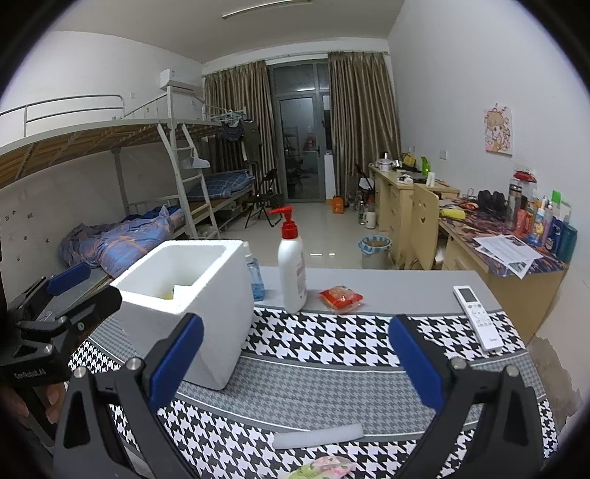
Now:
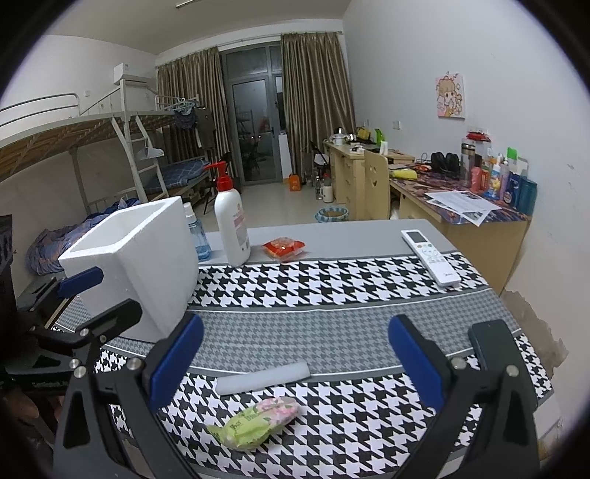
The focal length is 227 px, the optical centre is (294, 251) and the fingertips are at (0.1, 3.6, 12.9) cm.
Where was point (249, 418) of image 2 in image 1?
[309, 477]
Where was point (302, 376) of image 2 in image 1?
[355, 436]
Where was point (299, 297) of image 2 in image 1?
[356, 355]
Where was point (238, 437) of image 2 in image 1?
out of view
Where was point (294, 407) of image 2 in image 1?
[350, 467]
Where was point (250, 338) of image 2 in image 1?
[307, 395]
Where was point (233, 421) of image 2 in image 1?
[291, 477]
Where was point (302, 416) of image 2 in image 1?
[351, 472]
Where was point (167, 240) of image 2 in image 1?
[229, 289]
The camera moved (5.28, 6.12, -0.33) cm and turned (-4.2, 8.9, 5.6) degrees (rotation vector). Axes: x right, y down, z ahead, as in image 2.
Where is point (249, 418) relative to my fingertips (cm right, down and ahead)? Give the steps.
In image 1: (309, 477)
Lens distortion: too large to triangulate
Estimated depth ≈ 15.7 cm
Right of the camera ≈ -4.0 cm
Down from the camera ≈ 14.8 cm
Offset = (right, down, depth) - fingertips = (-4.0, 14.8, 15.7) - (0.1, 3.6, 12.9) = (-4.1, 11.2, 2.8) cm
Would closing now pinch that exact spot? no
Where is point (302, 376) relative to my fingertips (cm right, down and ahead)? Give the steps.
In image 1: (355, 436)
Lens distortion: too large to triangulate
Estimated depth ≈ 22.4 cm
Right of the camera ≈ 0.8 cm
Down from the camera ≈ 13.8 cm
Offset = (right, down, depth) - fingertips = (0.8, 13.8, 22.4) - (0.1, 3.6, 12.9) = (0.7, 10.2, 9.5) cm
Would closing now pinch that exact spot? no
